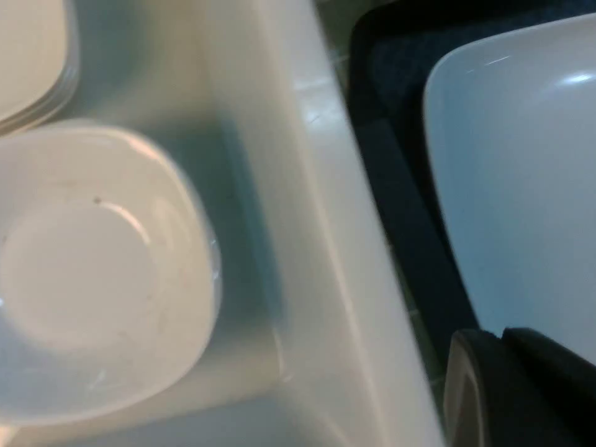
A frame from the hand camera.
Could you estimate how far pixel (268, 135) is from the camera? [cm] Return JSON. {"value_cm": 21.9}
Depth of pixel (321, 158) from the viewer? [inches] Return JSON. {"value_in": 7.2}
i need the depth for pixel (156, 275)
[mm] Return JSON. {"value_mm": 244}
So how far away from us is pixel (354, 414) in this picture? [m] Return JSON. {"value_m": 0.197}
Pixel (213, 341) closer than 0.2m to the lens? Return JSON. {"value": false}
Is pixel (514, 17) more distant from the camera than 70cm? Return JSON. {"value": false}
